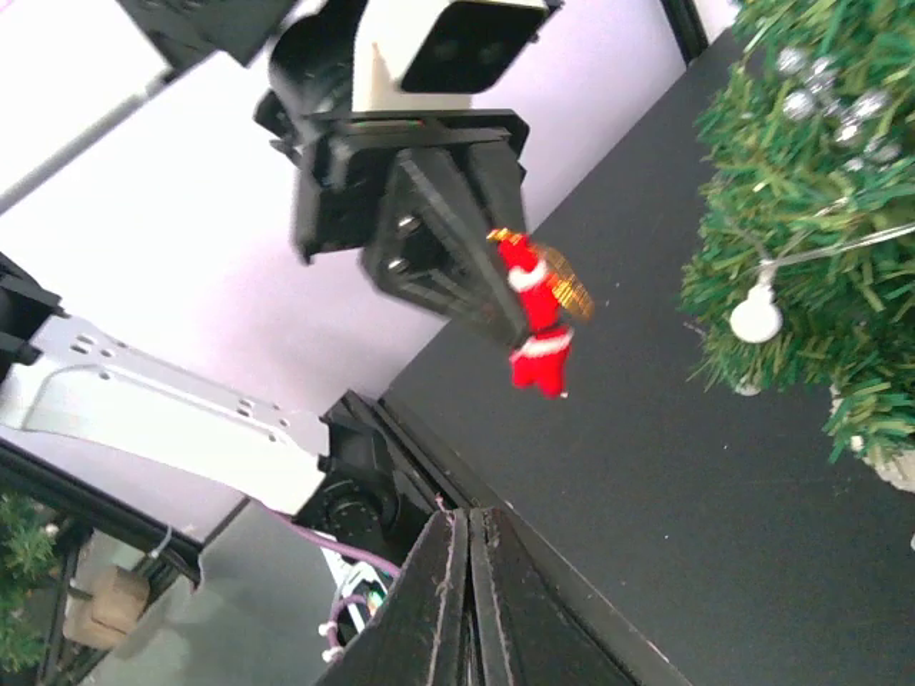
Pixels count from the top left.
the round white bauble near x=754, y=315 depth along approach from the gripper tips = 10.6 centimetres
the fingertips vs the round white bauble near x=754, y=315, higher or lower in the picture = lower
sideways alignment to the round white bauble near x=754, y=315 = 9.9 centimetres to the right
